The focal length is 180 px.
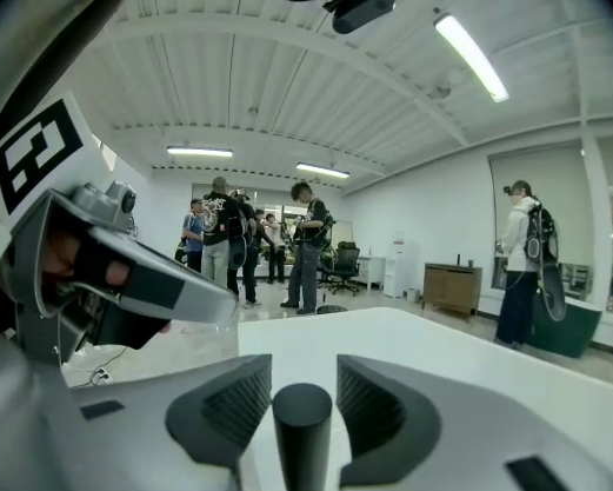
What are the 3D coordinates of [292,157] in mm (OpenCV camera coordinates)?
(-299, -1944, 3749)

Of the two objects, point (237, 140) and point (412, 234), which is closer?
point (237, 140)

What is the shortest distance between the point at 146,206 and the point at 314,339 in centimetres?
526.0

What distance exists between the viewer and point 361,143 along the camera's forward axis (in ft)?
10.185

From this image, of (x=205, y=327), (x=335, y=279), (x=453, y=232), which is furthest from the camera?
(x=335, y=279)

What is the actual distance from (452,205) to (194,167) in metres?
5.630

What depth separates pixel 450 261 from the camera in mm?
2648

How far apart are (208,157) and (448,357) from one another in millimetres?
4691

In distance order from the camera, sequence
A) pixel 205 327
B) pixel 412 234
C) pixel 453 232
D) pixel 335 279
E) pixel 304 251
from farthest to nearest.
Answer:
1. pixel 335 279
2. pixel 412 234
3. pixel 453 232
4. pixel 304 251
5. pixel 205 327

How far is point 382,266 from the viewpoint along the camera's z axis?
402.8cm

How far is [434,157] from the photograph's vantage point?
2.757 m

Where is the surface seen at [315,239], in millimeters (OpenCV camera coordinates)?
(112, -71, 2121)

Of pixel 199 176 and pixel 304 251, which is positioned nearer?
pixel 304 251

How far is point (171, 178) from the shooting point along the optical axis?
3794 millimetres

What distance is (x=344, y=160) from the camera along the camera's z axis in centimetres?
349.7

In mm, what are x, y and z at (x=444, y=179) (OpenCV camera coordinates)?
(2544, -1279, 2808)

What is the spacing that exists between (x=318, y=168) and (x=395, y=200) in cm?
191.0

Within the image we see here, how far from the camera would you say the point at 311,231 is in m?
2.111

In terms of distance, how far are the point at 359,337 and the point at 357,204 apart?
4.970 meters

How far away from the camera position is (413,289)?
3.006 metres

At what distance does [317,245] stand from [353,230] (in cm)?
336.9

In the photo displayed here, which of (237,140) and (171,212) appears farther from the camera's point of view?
(171,212)

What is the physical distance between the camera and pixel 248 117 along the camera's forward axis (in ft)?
7.969
